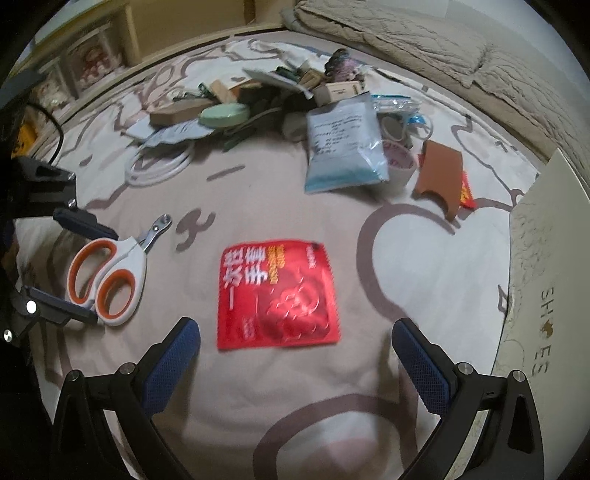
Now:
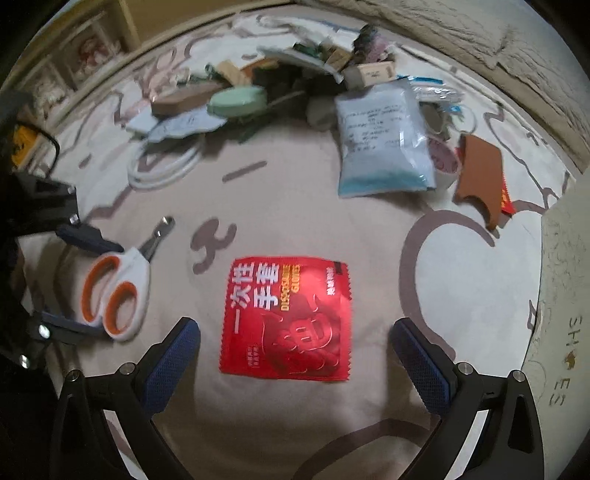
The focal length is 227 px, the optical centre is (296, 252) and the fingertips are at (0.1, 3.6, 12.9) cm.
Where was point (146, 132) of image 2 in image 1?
[143, 138]
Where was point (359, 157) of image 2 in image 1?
[322, 159]
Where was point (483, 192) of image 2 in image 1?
[440, 188]
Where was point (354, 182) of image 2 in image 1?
[318, 180]
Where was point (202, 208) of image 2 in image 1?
[188, 201]
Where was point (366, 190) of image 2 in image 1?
[328, 186]
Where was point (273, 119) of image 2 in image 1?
[254, 132]
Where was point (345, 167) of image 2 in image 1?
[310, 168]
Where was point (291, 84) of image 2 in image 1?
[270, 101]
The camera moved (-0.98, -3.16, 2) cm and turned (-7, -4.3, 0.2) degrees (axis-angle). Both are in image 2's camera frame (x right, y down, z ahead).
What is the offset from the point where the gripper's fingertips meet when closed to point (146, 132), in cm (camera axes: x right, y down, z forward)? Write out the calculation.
In image 1: (143, 138)
Lens distortion: too large to triangulate
Depth ≈ 15.5 cm
Right of the camera ≈ -14.1 cm
Down from the camera ≈ -11.2 cm
From the fingertips = (right, down, depth) - fingertips = (-14.1, -11.2, 15.5) - (0.1, 3.6, 12.9) = (-14.2, -14.8, 2.6) cm
Between the fingers? no
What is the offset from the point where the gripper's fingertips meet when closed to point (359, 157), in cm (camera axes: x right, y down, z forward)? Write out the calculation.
In image 1: (322, 159)
Lens distortion: small
Corrected for the turn = (322, 159) rotated by (7, 4.3, -0.2) degrees = (341, 123)
Shift in y = 123 - 157 = -34 px
Pixels from centre = 123 - 252 = -129 px
Depth = (focal length × move down - pixels from centre × move ahead) / shift = (227 × (-3.16) - (-129) × 2) / (-34) = (-717.32 - (-258)) / (-34) = -459.32 / (-34) = 13.5 cm
Right of the camera ≈ 4.1 cm
Down from the camera ≈ -6.1 cm
From the fingertips = (right, down, depth) - fingertips = (4.1, -6.1, 13.5) - (0.1, 3.6, 12.9) = (4.0, -9.7, 0.6) cm
Between the fingers? no
